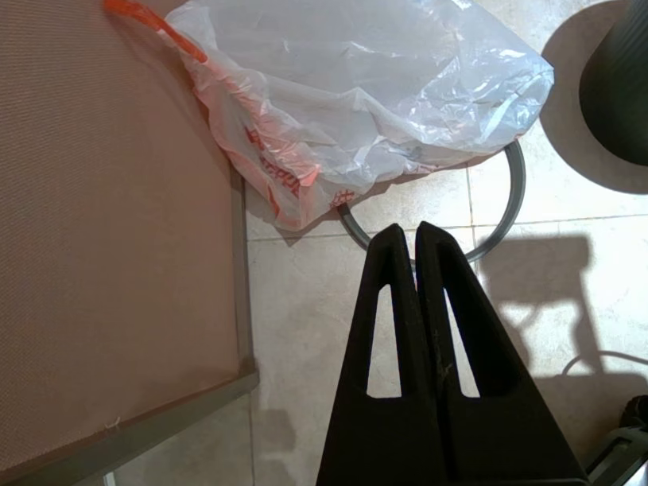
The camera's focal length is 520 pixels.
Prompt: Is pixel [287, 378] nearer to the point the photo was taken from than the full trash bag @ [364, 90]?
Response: No

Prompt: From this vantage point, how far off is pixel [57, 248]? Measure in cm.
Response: 29.4 cm.

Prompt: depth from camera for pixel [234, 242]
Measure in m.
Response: 0.635 m.

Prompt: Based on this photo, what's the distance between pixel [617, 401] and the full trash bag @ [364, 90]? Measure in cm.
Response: Roughly 50.0 cm in a straight line.

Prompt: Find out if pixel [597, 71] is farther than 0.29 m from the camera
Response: Yes

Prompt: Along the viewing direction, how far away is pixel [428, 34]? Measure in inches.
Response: 24.3 in or so.

